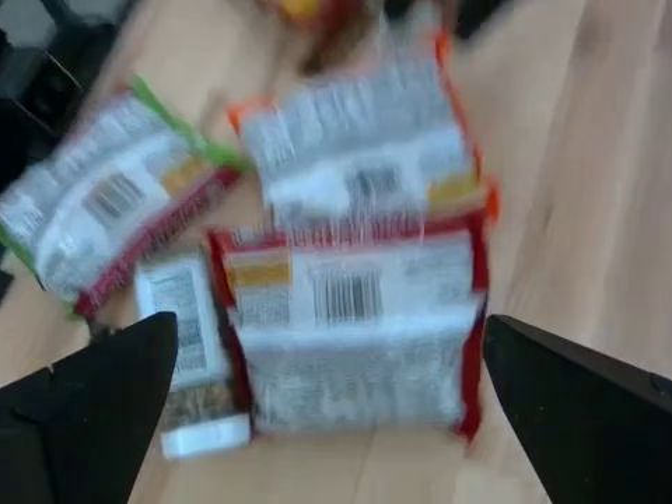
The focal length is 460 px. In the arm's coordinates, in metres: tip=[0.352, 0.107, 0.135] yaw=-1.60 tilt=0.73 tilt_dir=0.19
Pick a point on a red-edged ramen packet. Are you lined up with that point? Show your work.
Red-edged ramen packet: pixel (353, 336)
Going straight down, the gripper lands at: (357, 371)
Gap right in the picture ≈ -0.001 m
Gap up in the picture ≈ 0.014 m
Picture right, in the arm's axes = (cos(yaw), sin(yaw)) = (cos(-1.60), sin(-1.60)) = (-0.029, -1.000)
Picture up, in the arm's axes = (-sin(yaw), cos(yaw)) = (1.000, -0.029)
Move = gap right × picture right + gap up × picture up = -0.001 × (-0.029, -1.000) + 0.014 × (1.000, -0.029) = (0.014, 0.001) m
New position = tip + move = (0.352, 0.107) + (0.014, 0.001) = (0.366, 0.108) m
Length of the move = √(0.014² + 0.001²) = 0.014 m
Lined up (within 0.02 m)? 0.014 < 0.02, so yes
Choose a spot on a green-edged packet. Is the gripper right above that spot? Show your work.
Green-edged packet: pixel (101, 203)
Going straight down, the gripper lands at: (357, 371)
Gap right in the picture ≈ -0.142 m
Gap up in the picture ≈ 0.097 m
Picture right, in the arm's axes = (cos(yaw), sin(yaw)) = (cos(-1.60), sin(-1.60)) = (-0.029, -1.000)
Picture up, in the arm's axes = (-sin(yaw), cos(yaw)) = (1.000, -0.029)
Move = gap right × picture right + gap up × picture up = -0.142 × (-0.029, -1.000) + 0.097 × (1.000, -0.029) = (0.101, 0.139) m
New position = tip + move = (0.352, 0.107) + (0.101, 0.139) = (0.453, 0.246) m
Length of the move = √(0.101² + 0.139²) = 0.172 m
Lined up (within 0.02 m)? 0.172 ≥ 0.02, so no
